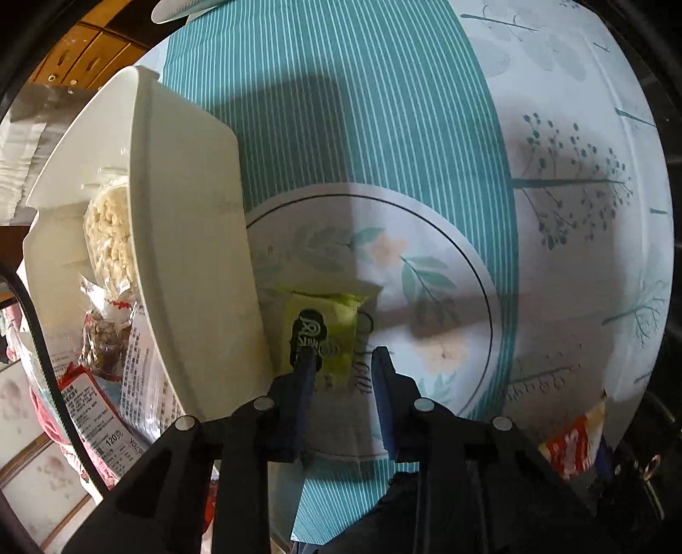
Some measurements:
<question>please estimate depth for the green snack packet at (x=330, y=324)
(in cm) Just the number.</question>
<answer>13.5</answer>
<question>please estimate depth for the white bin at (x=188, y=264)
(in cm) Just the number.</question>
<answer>9.9</answer>
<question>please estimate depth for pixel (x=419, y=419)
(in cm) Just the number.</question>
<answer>7.2</answer>
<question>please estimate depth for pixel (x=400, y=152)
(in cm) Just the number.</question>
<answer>11.3</answer>
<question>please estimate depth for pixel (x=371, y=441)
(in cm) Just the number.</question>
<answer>15.9</answer>
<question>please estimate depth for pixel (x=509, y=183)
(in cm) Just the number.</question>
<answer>10.6</answer>
